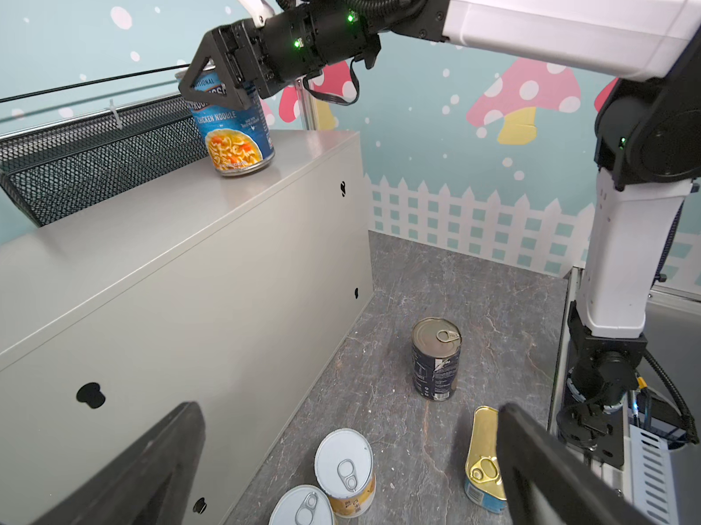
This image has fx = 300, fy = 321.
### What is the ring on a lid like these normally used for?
Pulling the lid open

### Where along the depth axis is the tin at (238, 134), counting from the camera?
34.9 cm

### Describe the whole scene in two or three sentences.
A robot arm reaches in from the right and grips a blue can with noodle soup pictured on it, beside a black mesh basket on a white shelf unit. Below, a few more cans and a gold-topped rectangular tin sit on a grey marbled surface. The wall behind has a pale blue pattern with cartoon mushrooms and a white picket fence.

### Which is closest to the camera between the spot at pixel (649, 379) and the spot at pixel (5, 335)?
the spot at pixel (5, 335)

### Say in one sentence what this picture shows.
A black and white robot arm holds a blue soup can at the edge of a white shelf, with several other cans on the grey surface below.

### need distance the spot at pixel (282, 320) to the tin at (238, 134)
23.4 cm

